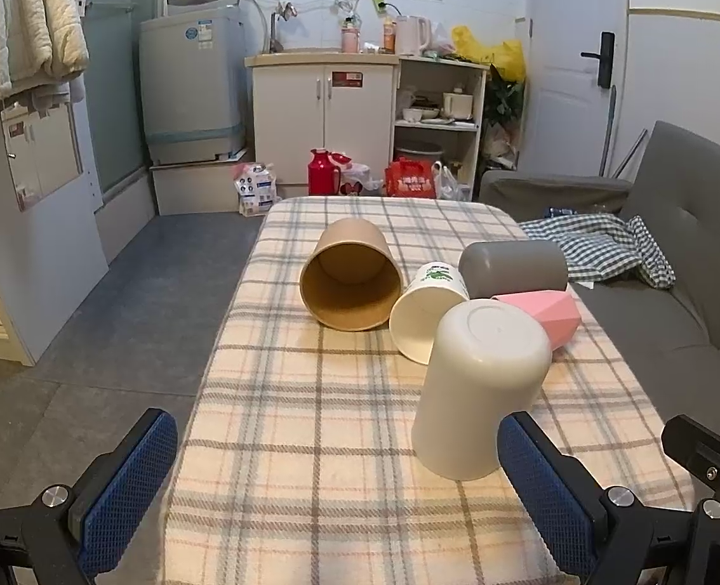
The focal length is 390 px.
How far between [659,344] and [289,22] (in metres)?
2.286

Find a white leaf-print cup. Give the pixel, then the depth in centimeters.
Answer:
(426,309), 30.7 centimeters

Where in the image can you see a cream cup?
(477, 389)

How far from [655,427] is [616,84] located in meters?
1.528

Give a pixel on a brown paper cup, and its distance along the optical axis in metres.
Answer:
(350, 278), 0.411 metres

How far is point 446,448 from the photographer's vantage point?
0.715 ft

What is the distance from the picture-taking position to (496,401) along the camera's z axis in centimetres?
18.9

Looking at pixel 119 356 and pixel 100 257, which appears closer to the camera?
pixel 119 356

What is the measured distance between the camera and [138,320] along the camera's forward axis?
1.149 metres

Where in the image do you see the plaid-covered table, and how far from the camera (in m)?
(325, 478), 0.228 m

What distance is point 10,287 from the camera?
80.5cm

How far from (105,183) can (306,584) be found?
1.770 metres

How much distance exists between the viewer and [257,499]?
21.0cm

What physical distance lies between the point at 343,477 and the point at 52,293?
1298 millimetres

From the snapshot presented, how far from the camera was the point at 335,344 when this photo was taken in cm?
33.8

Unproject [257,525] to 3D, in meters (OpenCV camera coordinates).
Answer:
(-0.059, 0.137, 0.195)

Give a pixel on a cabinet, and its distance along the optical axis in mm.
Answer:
(325, 116), 1804 mm

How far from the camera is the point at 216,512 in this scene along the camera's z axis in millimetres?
198

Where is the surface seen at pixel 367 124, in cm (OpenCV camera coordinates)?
(4.5, -84.2, 183.8)

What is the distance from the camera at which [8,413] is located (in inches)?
28.81

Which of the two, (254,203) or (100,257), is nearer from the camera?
(100,257)

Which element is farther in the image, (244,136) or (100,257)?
(244,136)

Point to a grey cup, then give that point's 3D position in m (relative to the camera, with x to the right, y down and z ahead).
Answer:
[514, 266], at (0.149, -0.025, 0.355)
